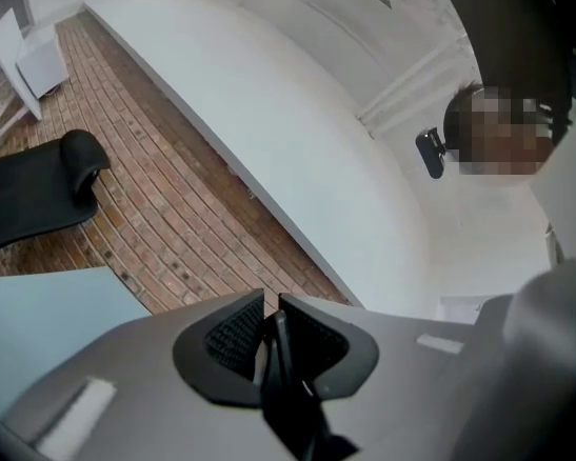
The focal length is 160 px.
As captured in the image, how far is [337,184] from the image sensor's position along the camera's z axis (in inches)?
34.94

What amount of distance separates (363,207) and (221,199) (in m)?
0.86

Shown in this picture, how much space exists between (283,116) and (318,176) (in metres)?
0.40

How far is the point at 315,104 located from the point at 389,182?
36.68 inches

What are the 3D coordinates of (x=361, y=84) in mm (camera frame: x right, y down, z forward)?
(793, -1433, 1167)

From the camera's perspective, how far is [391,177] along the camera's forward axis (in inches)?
53.78

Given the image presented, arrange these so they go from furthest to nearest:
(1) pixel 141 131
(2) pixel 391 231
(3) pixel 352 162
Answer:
(2) pixel 391 231 > (3) pixel 352 162 > (1) pixel 141 131

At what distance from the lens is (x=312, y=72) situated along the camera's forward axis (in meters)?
1.06

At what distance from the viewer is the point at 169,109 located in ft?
1.82

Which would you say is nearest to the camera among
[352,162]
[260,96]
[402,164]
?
[260,96]

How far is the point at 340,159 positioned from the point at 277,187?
1.824 ft

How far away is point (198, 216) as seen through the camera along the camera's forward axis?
2.006 ft

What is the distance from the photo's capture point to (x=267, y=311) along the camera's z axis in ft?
2.38

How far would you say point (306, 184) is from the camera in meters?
0.76

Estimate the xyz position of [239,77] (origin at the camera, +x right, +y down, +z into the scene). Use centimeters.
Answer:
(-25.9, -88.7, 65.2)

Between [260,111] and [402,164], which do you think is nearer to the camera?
[260,111]

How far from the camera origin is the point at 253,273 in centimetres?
71.2

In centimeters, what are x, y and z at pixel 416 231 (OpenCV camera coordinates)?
(139.6, 3.2, 151.6)

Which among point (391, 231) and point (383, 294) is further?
point (391, 231)

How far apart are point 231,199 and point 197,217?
176mm

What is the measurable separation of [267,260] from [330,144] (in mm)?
807

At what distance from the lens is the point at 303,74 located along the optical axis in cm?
98.6

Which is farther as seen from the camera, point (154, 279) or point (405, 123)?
point (405, 123)
